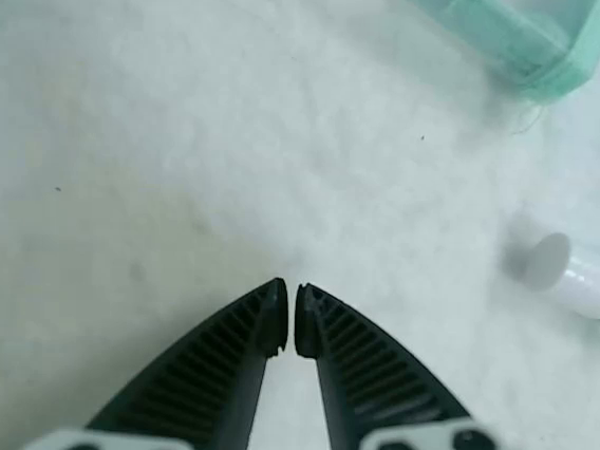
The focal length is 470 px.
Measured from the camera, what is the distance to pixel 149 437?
0.260ft

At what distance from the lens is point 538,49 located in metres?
0.181

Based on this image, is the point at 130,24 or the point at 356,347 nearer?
the point at 356,347

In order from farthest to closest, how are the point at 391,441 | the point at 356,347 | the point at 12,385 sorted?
1. the point at 12,385
2. the point at 356,347
3. the point at 391,441

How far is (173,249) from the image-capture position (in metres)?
0.163

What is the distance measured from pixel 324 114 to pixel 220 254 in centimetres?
6.4

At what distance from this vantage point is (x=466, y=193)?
7.32 inches

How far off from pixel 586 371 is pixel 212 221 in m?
0.161

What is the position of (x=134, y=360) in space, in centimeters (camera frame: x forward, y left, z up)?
(16.0, 5.5, -4.5)

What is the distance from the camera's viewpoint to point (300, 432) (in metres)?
0.170

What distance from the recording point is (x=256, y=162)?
0.173 meters

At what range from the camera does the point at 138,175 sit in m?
0.164

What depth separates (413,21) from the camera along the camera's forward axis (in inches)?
7.13

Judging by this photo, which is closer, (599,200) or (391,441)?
(391,441)

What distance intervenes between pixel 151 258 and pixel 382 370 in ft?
0.304

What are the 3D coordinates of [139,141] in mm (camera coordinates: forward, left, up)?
(165, 54, 28)

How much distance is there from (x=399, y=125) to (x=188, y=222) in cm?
8.7
